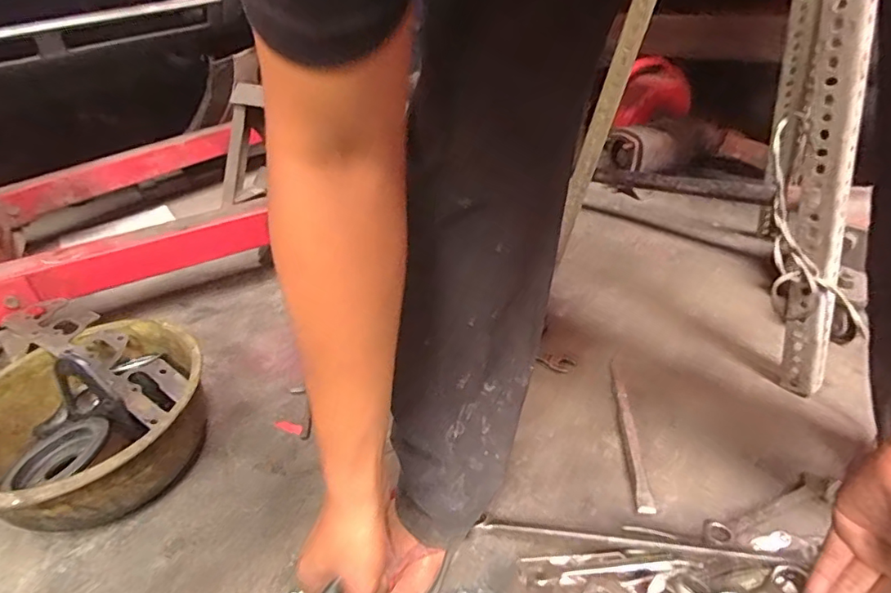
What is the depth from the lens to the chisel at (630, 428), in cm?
70.3
